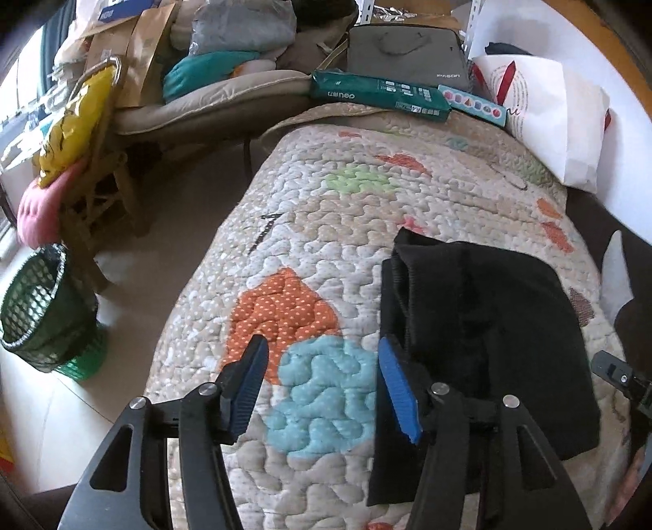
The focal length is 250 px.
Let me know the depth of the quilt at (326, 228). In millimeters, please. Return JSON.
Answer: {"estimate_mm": 244}
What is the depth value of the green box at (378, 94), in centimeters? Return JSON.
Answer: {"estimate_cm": 44.3}
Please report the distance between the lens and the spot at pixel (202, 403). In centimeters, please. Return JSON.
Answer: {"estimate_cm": 6.5}
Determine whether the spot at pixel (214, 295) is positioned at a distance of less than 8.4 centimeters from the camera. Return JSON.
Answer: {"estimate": false}
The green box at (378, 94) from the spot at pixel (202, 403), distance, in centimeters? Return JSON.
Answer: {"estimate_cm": 60.2}
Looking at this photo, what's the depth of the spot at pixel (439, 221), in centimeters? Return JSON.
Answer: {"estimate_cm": 28.5}
